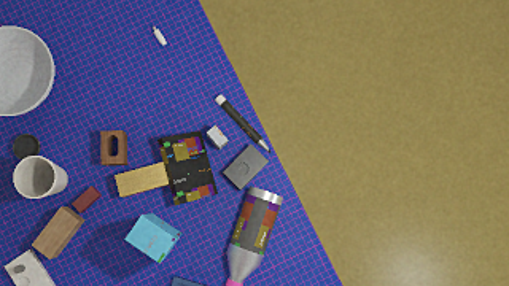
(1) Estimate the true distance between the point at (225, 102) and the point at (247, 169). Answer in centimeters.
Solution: About 13.4 cm.
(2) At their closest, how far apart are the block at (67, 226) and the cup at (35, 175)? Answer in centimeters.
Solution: About 2.7 cm.
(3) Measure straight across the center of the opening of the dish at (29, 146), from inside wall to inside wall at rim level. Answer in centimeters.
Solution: About 4.7 cm.
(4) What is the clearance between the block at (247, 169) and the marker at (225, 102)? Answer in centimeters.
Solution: About 1.0 cm.
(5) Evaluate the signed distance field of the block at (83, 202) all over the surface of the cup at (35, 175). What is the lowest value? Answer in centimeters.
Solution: About 3.3 cm.
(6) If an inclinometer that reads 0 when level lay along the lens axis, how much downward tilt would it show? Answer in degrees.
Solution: About 82°.
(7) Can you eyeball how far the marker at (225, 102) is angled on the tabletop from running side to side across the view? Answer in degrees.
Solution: About 47°.
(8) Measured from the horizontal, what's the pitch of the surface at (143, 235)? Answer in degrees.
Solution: About 0°.
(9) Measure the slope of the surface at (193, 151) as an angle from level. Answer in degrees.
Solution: About 32°.
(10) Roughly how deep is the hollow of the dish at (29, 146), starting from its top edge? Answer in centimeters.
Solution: About 1.5 cm.
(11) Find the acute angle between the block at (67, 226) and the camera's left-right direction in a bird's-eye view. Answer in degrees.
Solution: About 54°.
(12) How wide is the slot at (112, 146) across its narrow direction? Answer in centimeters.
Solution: About 2.0 cm.
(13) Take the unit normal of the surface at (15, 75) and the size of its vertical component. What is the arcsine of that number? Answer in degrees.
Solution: About 90°.
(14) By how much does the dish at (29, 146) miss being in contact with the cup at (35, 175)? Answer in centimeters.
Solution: About 2.5 cm.
